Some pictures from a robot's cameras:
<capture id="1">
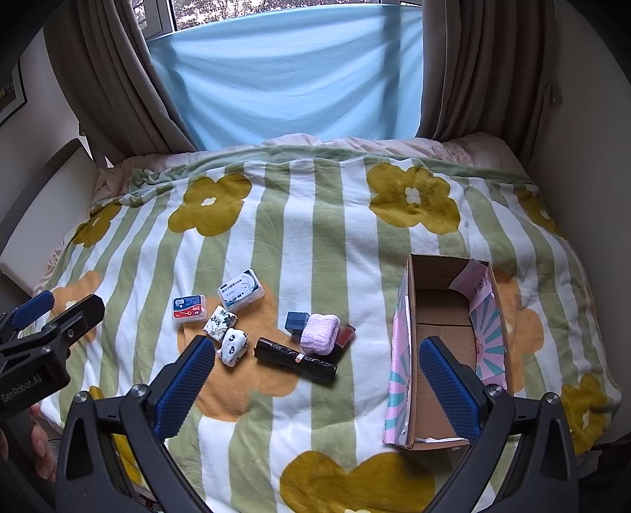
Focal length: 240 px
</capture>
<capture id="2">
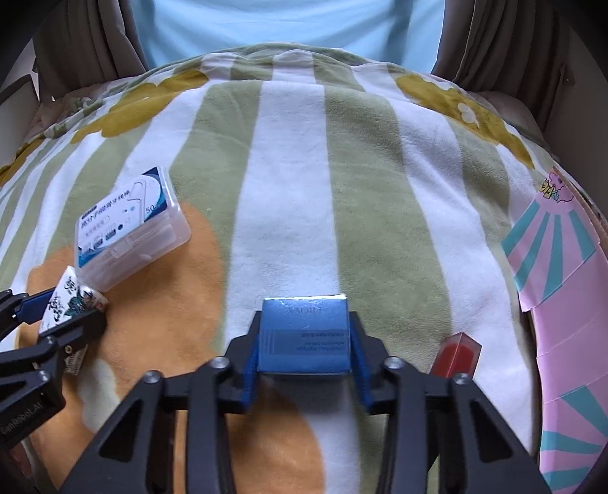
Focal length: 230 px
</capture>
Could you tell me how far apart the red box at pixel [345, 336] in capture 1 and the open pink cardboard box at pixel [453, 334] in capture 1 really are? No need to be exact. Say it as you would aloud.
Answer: eight inches
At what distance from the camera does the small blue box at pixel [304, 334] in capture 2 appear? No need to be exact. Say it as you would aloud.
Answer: four inches
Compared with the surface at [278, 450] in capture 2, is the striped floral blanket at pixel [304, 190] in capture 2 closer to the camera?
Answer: nope
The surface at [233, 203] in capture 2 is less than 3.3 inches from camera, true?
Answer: nope
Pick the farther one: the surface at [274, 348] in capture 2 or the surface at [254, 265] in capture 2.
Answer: the surface at [254, 265] in capture 2
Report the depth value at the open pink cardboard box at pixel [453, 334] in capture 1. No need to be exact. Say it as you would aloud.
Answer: sixteen inches
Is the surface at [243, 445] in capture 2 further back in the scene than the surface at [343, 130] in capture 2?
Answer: nope
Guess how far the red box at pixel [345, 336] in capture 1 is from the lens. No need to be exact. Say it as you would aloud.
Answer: sixteen inches
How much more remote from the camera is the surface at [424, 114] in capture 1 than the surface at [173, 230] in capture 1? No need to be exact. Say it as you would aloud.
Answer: four inches
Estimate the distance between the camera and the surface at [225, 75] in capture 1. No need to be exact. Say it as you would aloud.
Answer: twenty-eight inches
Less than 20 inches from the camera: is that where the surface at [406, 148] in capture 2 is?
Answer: yep
